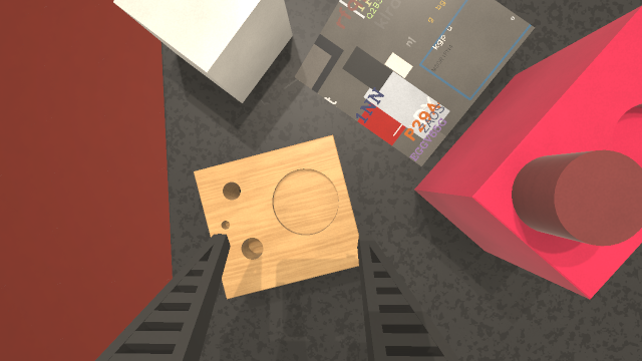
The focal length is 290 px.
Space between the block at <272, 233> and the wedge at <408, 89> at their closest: 2 centimetres
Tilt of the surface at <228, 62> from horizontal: 90°
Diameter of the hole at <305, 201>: 4 centimetres
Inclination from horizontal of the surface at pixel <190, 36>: 0°
